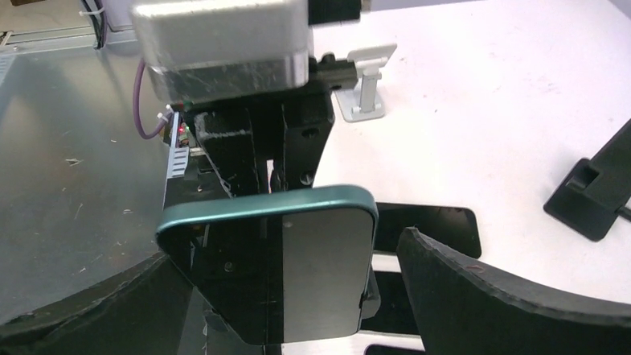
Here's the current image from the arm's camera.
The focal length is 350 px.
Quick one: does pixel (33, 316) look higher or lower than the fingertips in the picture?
lower

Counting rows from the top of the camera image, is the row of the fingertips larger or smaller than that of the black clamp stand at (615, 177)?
larger

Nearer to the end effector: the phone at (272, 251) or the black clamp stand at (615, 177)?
the phone

